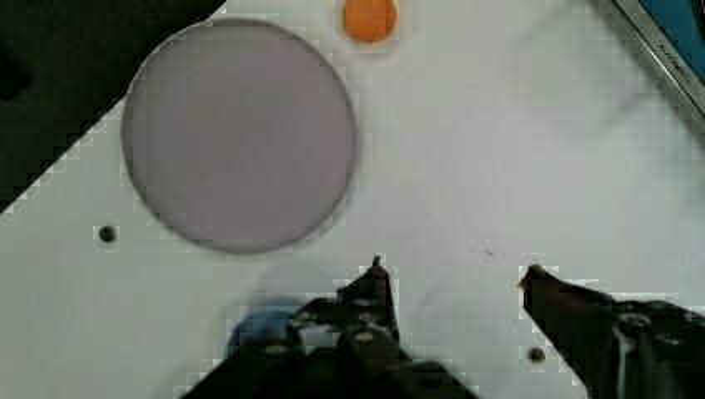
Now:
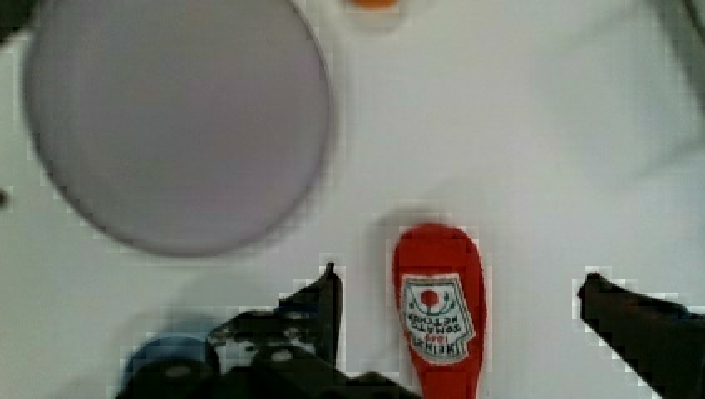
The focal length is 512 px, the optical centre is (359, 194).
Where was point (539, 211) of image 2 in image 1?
[461, 189]
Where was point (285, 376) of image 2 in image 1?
on the gripper
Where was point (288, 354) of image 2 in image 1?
on the gripper
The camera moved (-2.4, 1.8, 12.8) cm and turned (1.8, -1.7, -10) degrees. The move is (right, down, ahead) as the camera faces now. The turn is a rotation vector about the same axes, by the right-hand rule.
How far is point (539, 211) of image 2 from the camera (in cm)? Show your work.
Same point in image 1: (461, 189)
Lens distortion: small
With the camera's turn undone = (461, 189) rotated by (-1.8, 1.7, 10) degrees = (475, 224)
Parallax in x = 475 - 539 = -64 px
Pixels from centre = 475 - 359 = 116 px
Depth = (focal length * move right - pixels from centre * move ahead) / parallax = (512 * (-2.4) - 116 * 12.8) / (-64) = (-1228.8 - 1484.8) / (-64) = -2713.6 / (-64) = 42.4 cm
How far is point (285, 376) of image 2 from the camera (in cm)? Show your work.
Same point in image 1: it moves with the camera, so can't triangulate
Estimated depth: about 9.5 cm
